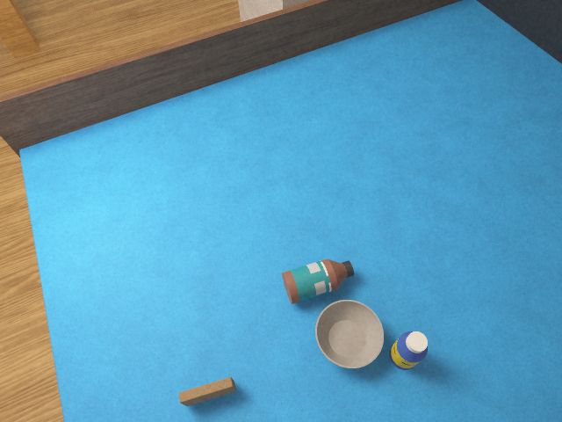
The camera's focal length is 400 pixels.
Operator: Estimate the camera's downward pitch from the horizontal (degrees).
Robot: 58
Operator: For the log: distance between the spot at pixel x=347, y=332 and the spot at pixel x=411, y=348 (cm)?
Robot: 13.2
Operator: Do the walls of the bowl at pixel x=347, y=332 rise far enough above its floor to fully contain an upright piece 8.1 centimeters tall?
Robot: no
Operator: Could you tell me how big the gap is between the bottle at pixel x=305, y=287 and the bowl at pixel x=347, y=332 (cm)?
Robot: 2.8
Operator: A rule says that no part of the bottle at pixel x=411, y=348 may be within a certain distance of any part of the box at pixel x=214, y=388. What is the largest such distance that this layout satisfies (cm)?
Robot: 27.1
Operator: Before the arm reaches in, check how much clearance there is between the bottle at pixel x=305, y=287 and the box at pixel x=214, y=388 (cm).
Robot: 16.2
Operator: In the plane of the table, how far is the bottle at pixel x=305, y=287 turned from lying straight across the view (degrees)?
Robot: 18
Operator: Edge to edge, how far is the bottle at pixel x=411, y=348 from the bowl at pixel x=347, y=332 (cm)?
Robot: 1.9
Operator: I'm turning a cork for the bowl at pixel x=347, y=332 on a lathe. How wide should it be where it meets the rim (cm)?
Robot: 11.0
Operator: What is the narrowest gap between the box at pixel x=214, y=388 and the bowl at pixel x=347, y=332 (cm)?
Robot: 15.1
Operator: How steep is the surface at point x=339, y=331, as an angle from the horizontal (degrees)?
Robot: 0
